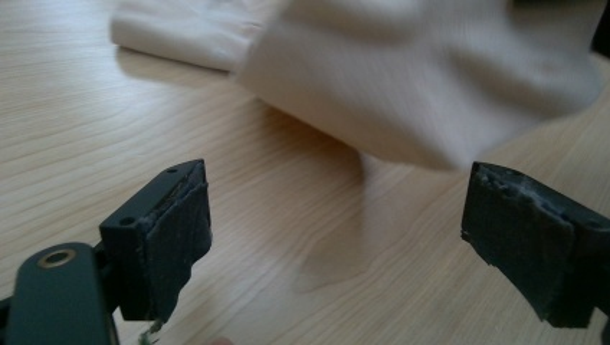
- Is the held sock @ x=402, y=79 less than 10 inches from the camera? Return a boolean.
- true
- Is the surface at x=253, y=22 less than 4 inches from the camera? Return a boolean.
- false
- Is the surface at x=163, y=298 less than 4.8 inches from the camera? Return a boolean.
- true
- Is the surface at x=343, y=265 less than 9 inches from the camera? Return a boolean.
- true
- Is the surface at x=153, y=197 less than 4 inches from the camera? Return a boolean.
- true
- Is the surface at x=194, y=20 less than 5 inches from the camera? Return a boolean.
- false
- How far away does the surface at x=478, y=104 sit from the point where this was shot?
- The surface at x=478, y=104 has a depth from the camera of 4.3 inches.
